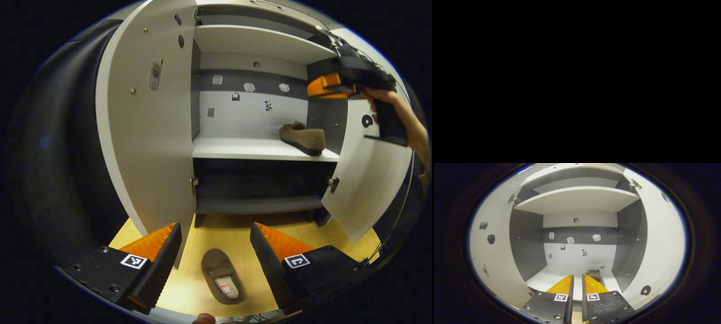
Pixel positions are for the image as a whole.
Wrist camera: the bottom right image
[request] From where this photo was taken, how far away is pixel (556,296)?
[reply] 0.061 meters
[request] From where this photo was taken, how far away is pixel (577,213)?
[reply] 0.415 meters
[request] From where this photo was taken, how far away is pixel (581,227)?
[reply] 0.429 meters
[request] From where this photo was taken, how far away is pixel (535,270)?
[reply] 0.375 meters
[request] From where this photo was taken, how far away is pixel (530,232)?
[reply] 0.342 meters
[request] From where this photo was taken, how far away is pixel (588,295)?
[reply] 0.067 meters
